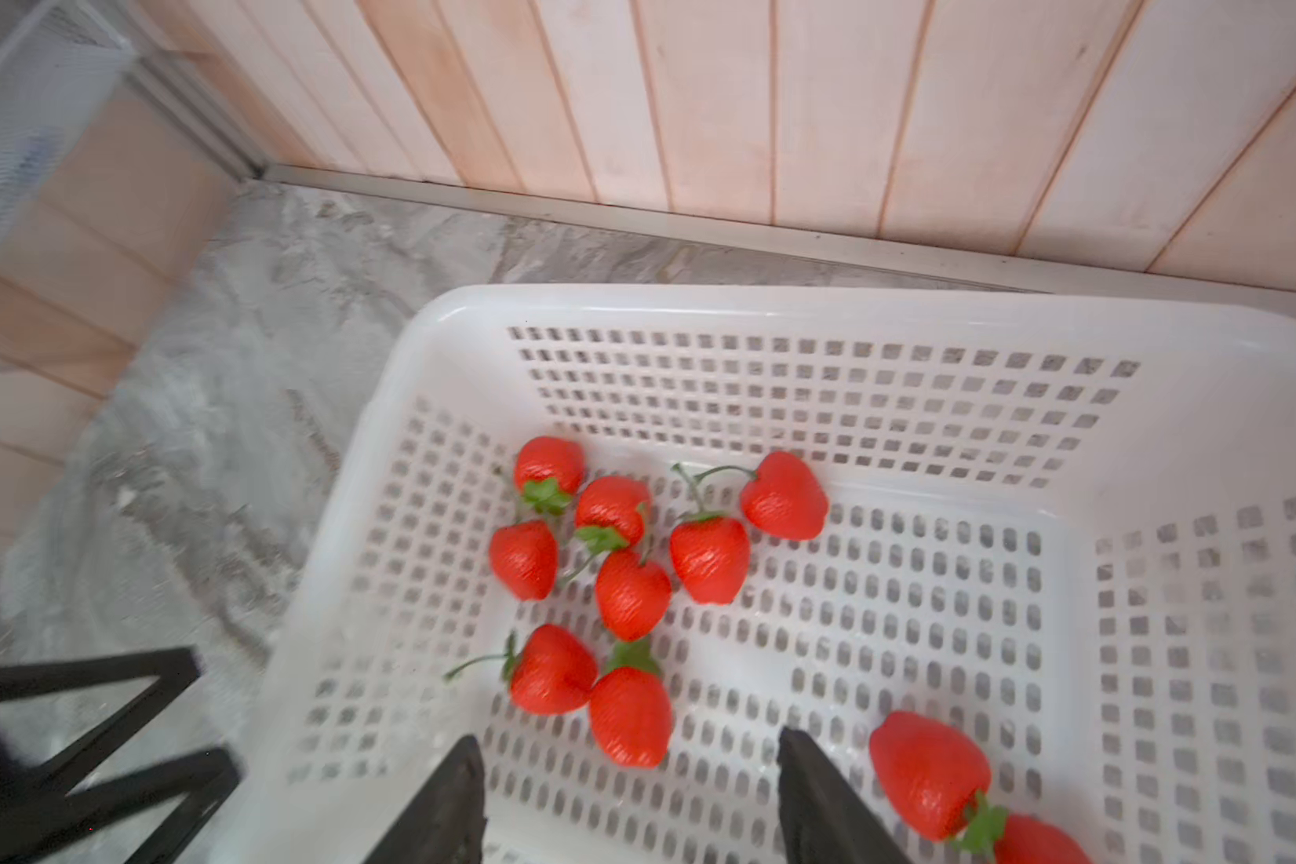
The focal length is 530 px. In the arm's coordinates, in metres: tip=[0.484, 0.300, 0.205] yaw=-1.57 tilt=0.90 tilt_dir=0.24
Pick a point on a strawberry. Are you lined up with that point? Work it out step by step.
Strawberry: pixel (627, 701)
Spot straight below the gripper: (745, 730)
Offset right in the image ≈ -0.047 m
Offset up in the image ≈ 0.011 m
Image right, in the arm's axes = (cos(yaw), sin(yaw)) = (cos(-1.57), sin(-1.57)) = (0.001, -1.000)
Image up, in the arm's axes = (-sin(yaw), cos(yaw)) = (1.000, 0.001)
Move = offset right × image right + offset up × image up = -0.047 × (0.001, -1.000) + 0.011 × (1.000, 0.001) = (0.011, 0.047) m
Goal = tip + move = (0.484, 0.300) + (0.011, 0.047) = (0.495, 0.347) m
Distance to move = √(0.011² + 0.047²) = 0.048 m
Lined up (within 0.02 m)? 0.048 ≥ 0.02, so no
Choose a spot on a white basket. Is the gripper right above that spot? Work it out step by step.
White basket: pixel (1108, 566)
Spot straight below the gripper: (745, 730)
Offset right in the image ≈ 0.163 m
Offset up in the image ≈ 0.064 m
Image right, in the arm's axes = (cos(yaw), sin(yaw)) = (cos(-1.57), sin(-1.57)) = (0.001, -1.000)
Image up, in the arm's axes = (-sin(yaw), cos(yaw)) = (1.000, 0.001)
Move = offset right × image right + offset up × image up = 0.163 × (0.001, -1.000) + 0.064 × (1.000, 0.001) = (0.064, -0.163) m
Goal = tip + move = (0.484, 0.300) + (0.064, -0.163) = (0.548, 0.137) m
Distance to move = √(0.064² + (-0.163)²) = 0.175 m
Lined up (within 0.02 m)? 0.175 ≥ 0.02, so no
